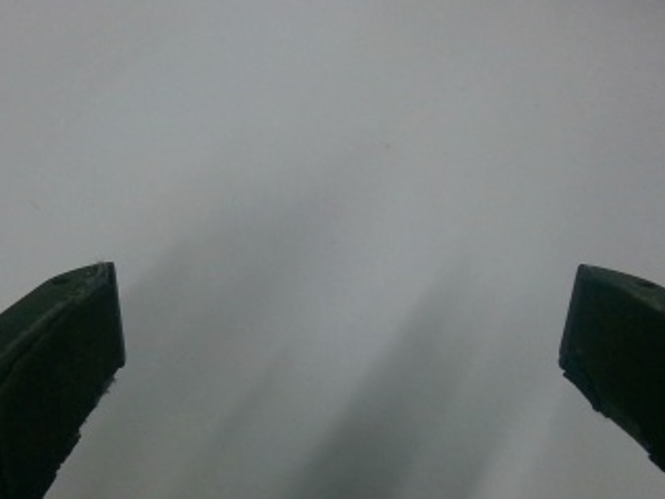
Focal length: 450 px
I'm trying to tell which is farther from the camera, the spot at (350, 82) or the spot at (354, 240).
Farther: the spot at (350, 82)
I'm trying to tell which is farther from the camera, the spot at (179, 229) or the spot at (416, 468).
Farther: the spot at (179, 229)
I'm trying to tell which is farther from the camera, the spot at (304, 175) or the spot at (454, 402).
Farther: the spot at (304, 175)
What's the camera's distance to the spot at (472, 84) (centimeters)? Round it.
Depth: 21 centimetres.
